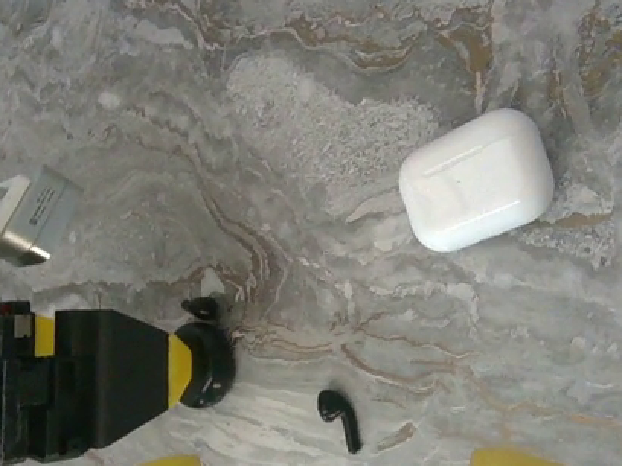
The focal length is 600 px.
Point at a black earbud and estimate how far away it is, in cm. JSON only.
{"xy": [333, 404], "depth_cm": 28.3}
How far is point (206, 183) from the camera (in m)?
0.360
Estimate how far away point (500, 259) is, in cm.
23.6
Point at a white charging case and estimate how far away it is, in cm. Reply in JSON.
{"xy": [477, 183], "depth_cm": 22.0}
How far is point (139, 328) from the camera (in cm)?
27.5
